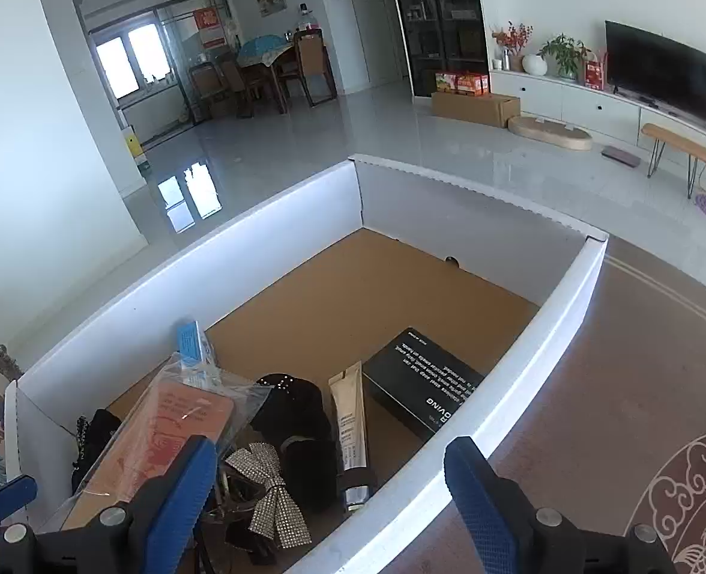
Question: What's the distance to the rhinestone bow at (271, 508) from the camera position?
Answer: 0.197m

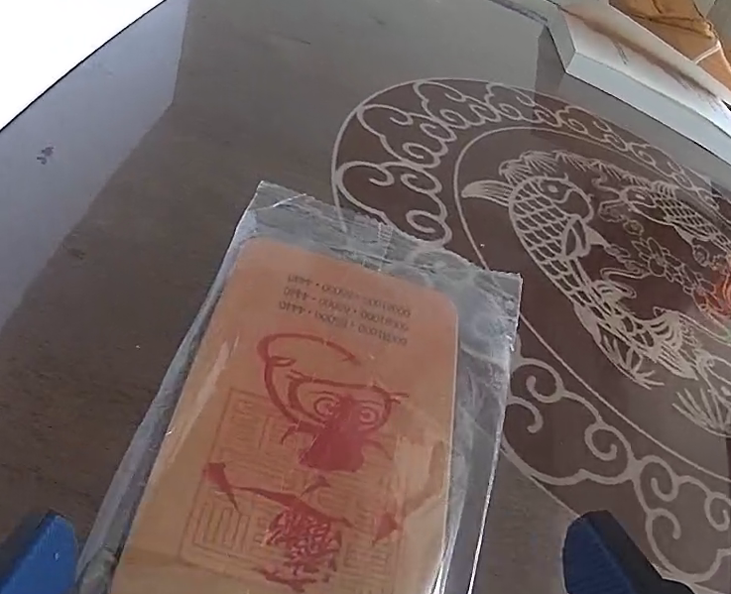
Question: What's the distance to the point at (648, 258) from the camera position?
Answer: 0.292m

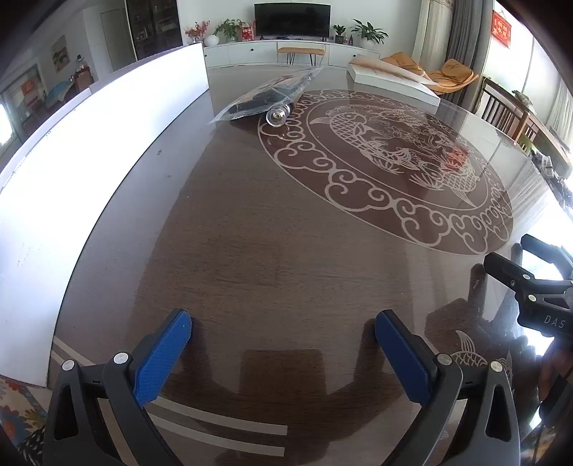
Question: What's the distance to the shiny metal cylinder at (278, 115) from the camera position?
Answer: 0.202m

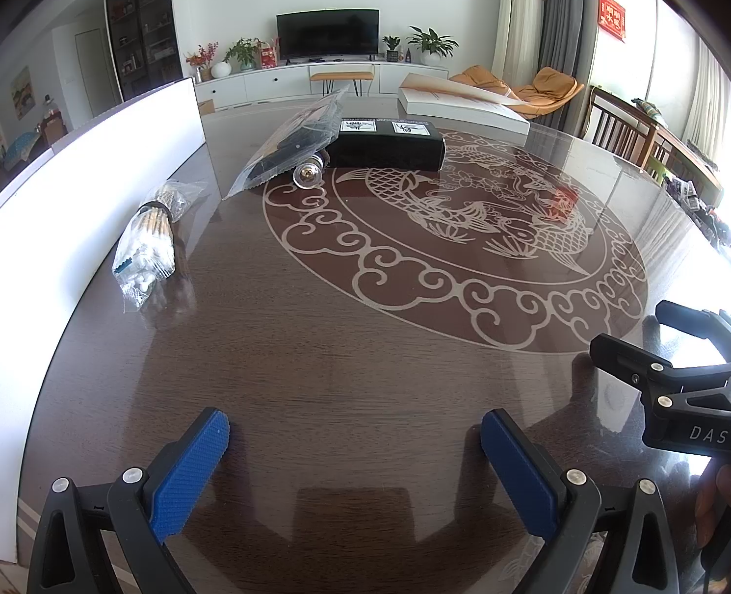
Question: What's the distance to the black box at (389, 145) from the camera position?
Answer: 0.234m

